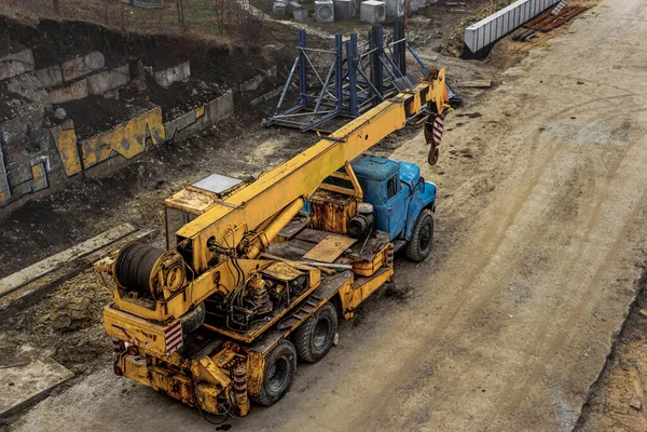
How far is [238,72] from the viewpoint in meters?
26.0

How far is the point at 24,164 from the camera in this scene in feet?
60.4

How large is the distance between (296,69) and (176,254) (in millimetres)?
18675

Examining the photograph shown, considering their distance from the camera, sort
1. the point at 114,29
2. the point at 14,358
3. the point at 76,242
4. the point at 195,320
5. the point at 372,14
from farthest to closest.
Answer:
the point at 372,14 → the point at 114,29 → the point at 76,242 → the point at 14,358 → the point at 195,320

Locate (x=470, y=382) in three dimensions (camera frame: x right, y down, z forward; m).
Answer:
(2.56, 2.90, 13.10)

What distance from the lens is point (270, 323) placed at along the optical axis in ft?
40.1

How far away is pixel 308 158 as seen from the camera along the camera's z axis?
13.5 metres

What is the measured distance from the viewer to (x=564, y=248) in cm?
1748

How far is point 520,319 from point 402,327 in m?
2.37

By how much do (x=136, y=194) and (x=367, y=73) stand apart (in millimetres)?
12694

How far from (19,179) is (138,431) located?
28.8 feet

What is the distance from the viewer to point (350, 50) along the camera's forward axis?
24.3 metres

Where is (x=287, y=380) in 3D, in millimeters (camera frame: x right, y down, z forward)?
(-612, 2788, 12750)

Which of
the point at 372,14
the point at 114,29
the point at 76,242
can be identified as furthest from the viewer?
the point at 372,14

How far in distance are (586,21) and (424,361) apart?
90.3ft

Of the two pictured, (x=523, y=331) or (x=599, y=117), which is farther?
(x=599, y=117)

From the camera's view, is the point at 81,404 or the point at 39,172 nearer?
the point at 81,404

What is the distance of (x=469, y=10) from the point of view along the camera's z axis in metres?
37.5

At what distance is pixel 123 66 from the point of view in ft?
73.3

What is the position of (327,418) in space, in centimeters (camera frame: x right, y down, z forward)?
(6, 331, 1232)

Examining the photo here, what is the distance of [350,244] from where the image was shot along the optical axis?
15.0 m

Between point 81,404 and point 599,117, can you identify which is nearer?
point 81,404

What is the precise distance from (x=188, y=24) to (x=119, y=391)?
17.8 m
